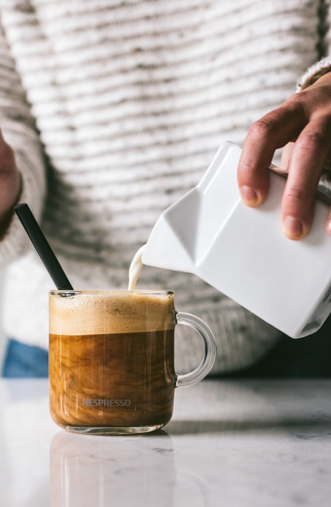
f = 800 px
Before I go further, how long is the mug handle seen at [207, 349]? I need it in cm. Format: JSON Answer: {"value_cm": 4.5}
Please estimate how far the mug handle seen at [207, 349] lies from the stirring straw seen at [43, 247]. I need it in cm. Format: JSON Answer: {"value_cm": 13.3}
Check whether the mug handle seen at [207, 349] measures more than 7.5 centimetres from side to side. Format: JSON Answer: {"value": false}
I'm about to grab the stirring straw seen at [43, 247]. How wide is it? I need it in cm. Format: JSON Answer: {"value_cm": 0.9}
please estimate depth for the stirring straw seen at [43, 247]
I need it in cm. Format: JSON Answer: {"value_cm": 54.9}
